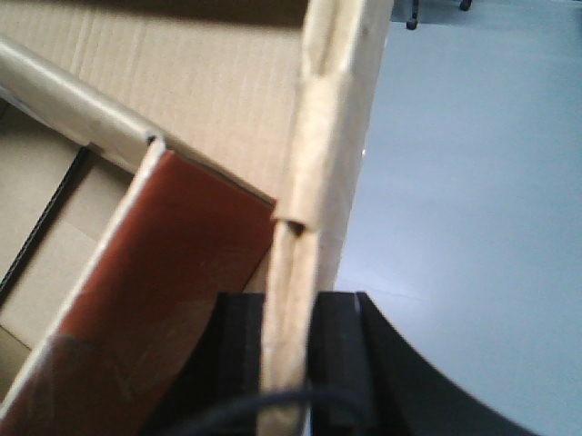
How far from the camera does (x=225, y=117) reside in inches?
10.52

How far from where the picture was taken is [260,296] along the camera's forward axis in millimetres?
104

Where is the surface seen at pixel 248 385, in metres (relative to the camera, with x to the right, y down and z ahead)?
(-0.008, 0.033, 0.083)

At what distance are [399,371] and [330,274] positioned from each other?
0.060 m

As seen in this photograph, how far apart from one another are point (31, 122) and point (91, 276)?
0.239 meters

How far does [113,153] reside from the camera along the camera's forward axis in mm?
216

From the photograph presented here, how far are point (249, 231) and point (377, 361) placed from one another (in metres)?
0.107

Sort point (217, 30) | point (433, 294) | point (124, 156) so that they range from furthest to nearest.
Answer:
point (433, 294), point (217, 30), point (124, 156)

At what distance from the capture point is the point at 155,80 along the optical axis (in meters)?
0.282

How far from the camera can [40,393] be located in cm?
11.8

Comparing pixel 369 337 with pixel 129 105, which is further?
pixel 129 105

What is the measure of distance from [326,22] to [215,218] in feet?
0.239

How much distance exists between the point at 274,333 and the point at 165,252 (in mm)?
56

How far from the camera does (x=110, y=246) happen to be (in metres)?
0.119

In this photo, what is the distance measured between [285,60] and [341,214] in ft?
0.475

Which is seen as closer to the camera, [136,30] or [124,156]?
[124,156]

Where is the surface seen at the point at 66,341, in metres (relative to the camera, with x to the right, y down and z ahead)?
(-0.059, 0.036, 0.118)

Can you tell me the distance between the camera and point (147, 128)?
0.433 feet

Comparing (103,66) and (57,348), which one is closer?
(57,348)

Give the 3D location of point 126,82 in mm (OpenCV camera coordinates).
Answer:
(-104, -77, 287)

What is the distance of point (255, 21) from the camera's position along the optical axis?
0.270 m

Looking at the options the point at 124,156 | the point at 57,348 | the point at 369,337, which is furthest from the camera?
the point at 124,156

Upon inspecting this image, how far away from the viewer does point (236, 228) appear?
17.1 cm
